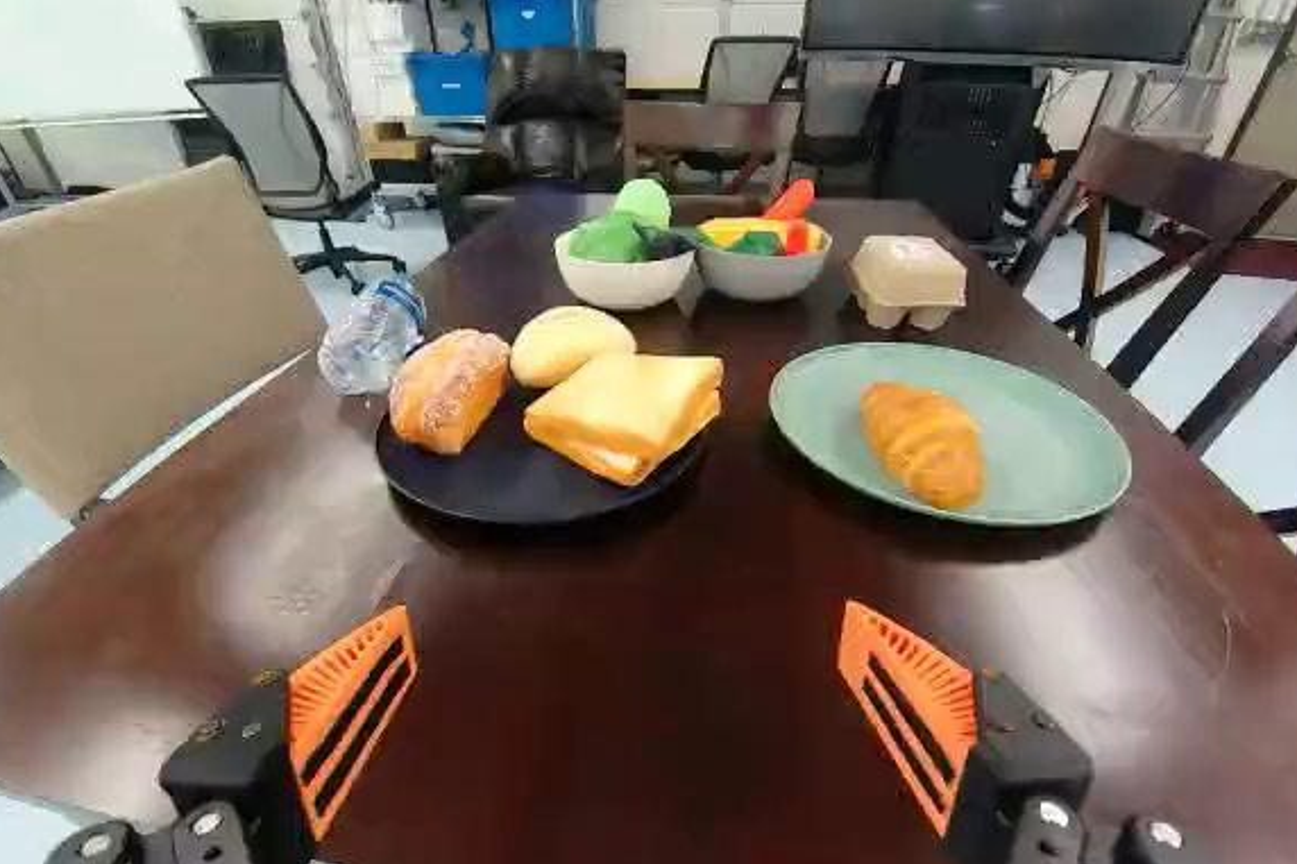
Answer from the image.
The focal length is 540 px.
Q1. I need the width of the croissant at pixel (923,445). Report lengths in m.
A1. It's about 0.066m across.

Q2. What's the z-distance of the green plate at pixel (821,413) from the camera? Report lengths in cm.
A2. The depth is 43.7cm.

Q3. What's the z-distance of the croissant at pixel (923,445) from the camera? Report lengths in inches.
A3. Around 14.2in.

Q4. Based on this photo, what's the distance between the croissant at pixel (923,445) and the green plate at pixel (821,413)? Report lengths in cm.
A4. That's roughly 9.2cm.

